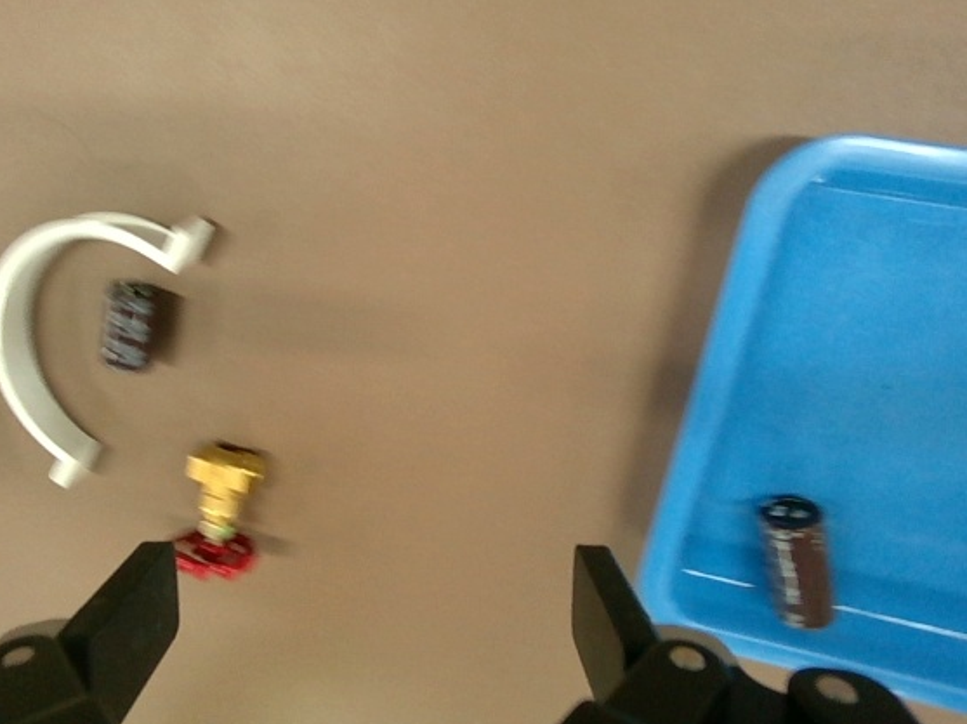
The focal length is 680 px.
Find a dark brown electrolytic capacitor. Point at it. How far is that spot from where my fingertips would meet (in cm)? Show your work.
Where the fingertips would meet: at (374, 581), depth ~ 16.4 cm
Dark brown electrolytic capacitor: at (790, 519), depth ~ 33.0 cm
Ahead = object depth - fingertip depth = 33.0 - 16.4 = 16.6 cm
Right of the fingertips ~ 19.5 cm
Down from the fingertips ~ 3.3 cm
Distance = sqrt(ahead**2 + right**2 + down**2) = sqrt(16.6**2 + 19.5**2 + 3.3**2) = 25.8 cm
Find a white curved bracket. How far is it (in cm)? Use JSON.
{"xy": [174, 249], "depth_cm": 35.1}
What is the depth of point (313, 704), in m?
0.465
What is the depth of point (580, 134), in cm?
31.8
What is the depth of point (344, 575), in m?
0.425
